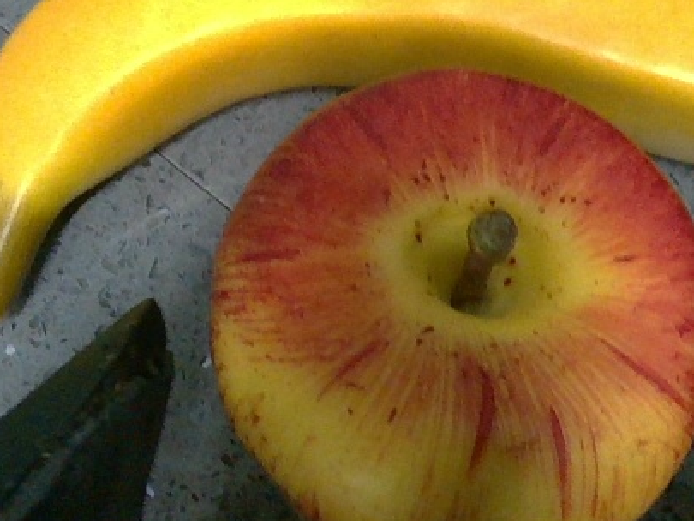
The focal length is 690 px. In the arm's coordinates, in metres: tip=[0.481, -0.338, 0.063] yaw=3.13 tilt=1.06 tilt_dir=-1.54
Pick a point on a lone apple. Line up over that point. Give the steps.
Lone apple: pixel (461, 311)
Spot straight below the gripper: (426, 310)
Gap right in the image ≈ 0.004 m
Gap up in the image ≈ -0.006 m
Image right, in the arm's axes = (cos(yaw), sin(yaw)) = (cos(3.13), sin(3.13)) = (-1.000, 0.012)
Image up, in the arm's axes = (-sin(yaw), cos(yaw)) = (-0.012, -1.000)
Move = gap right × image right + gap up × image up = 0.004 × (-1.000, 0.012) + (-0.006) × (-0.012, -1.000) = (-0.004, 0.006) m
Target = tip + move = (0.481, -0.338) + (-0.004, 0.006) = (0.477, -0.332) m
Distance to move = √((-0.004)² + 0.006²) = 0.007 m
Already lined up (within 0.02 m)? 0.007 < 0.02, so yes
